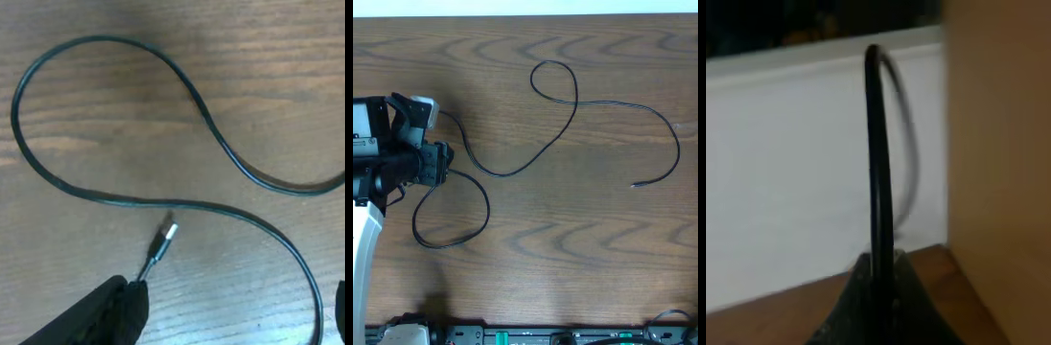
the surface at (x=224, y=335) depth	28 centimetres.
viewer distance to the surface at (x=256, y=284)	28 centimetres.
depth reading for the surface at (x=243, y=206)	29 centimetres.
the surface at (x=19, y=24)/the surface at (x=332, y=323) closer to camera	The surface at (x=332, y=323).
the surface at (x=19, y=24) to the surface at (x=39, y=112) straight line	8 centimetres.
